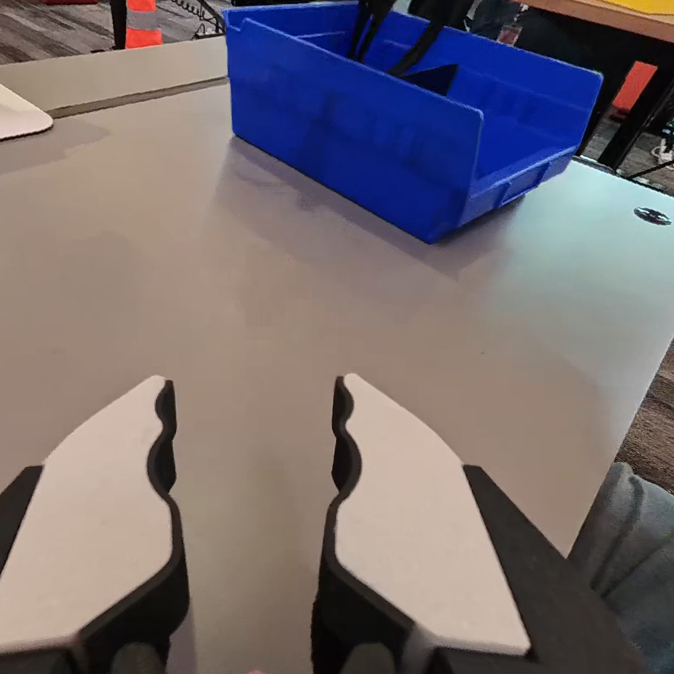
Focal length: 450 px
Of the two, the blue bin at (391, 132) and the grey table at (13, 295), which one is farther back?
The blue bin.
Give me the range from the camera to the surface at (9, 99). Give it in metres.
Approx. 0.482 metres.
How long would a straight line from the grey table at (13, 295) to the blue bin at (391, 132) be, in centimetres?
Approx. 30.3 centimetres.
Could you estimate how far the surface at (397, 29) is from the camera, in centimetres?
Approx. 56.3 centimetres.
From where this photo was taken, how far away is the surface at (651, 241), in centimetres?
Approx. 51.0 centimetres.
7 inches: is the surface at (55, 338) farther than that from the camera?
Yes.
